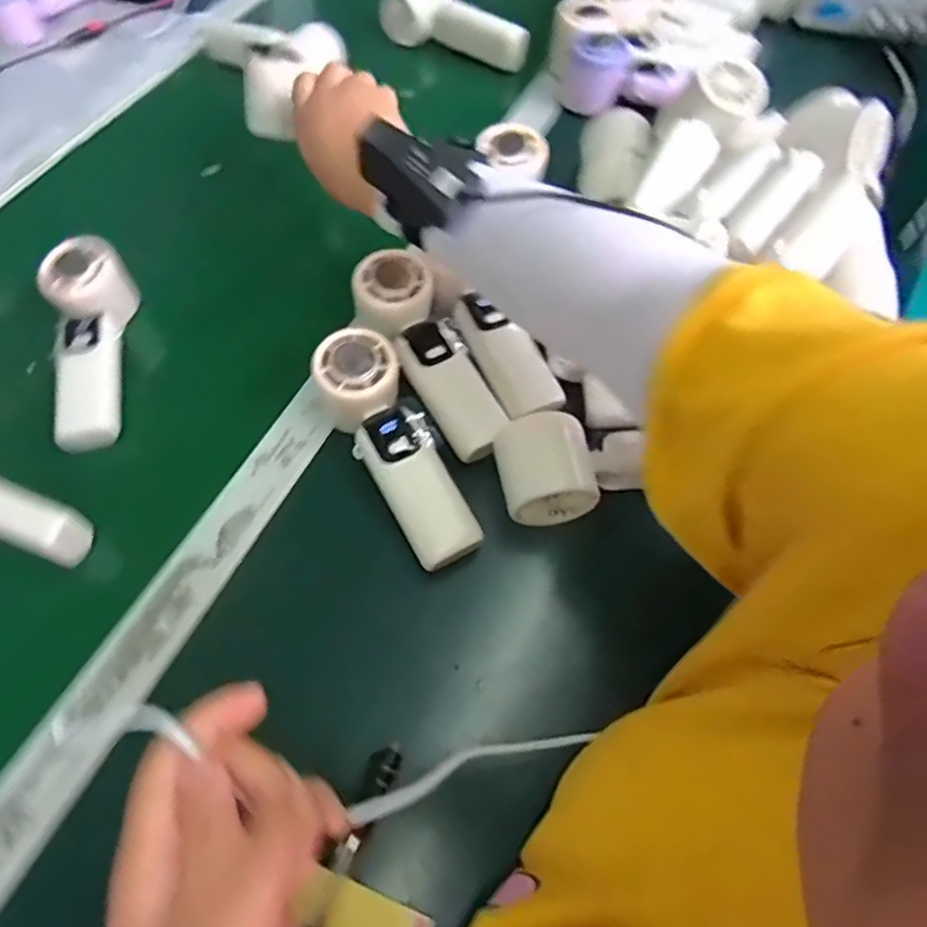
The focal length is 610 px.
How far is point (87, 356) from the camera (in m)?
0.438
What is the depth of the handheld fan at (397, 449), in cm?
40.9
